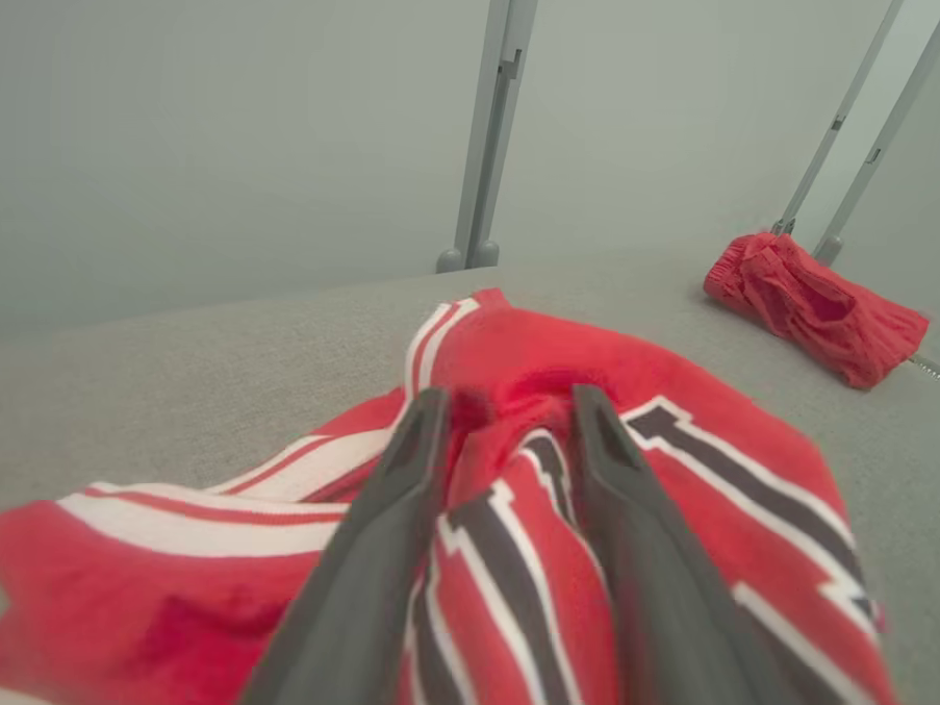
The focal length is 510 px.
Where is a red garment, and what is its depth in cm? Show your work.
Pixel: (858, 332)
Opposite edges: (723, 253), (903, 360)
Span in pixels = sqrt((903 - 723)**2 + (360 - 253)**2) = 209 px
Physical span ~ 15.0 cm
Distance from the camera = focal length * physical span / span in pixels = 510 * 15.0 / 209 = 36.6 cm
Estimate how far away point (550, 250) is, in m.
0.86
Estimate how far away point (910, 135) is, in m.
1.01
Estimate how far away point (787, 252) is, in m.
0.39
